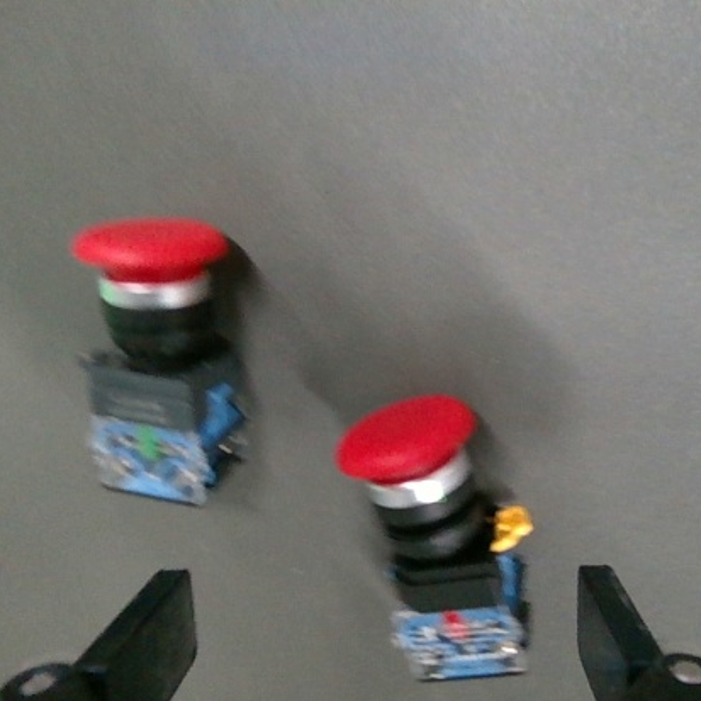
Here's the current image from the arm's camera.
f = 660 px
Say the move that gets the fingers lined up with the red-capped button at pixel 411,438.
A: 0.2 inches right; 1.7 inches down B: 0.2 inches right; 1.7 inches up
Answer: B
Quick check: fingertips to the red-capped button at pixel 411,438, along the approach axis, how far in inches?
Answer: 0.3 inches.
